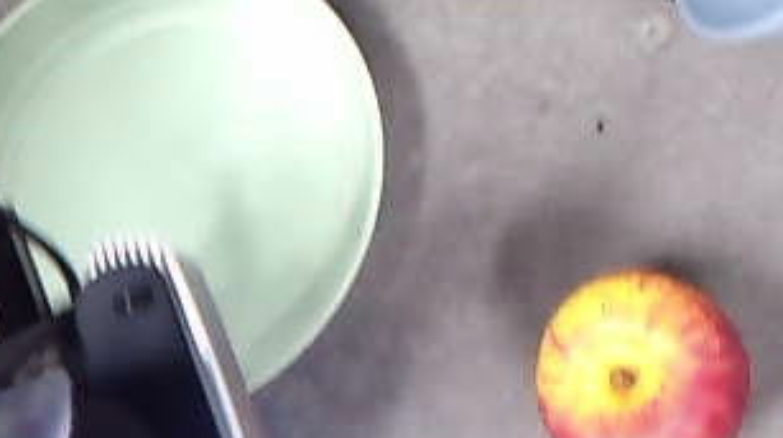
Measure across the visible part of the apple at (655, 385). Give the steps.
Real span ≈ 6.8 cm
Endpoints: (545, 330), (739, 427)
Apparent span = √((739 - 545)² + (427 - 330)²) = 217 px
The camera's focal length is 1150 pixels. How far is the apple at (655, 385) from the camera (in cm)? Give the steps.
Distance = focal length · real span / apparent span = 1150 · 6.8 / 217 = 36.0 cm
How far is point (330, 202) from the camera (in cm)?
46.5
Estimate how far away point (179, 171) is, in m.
0.485
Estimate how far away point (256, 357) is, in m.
0.450
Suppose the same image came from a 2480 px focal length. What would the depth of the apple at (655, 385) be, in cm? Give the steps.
Distance = focal length · real span / apparent span = 2480 · 6.8 / 217 = 77.7 cm
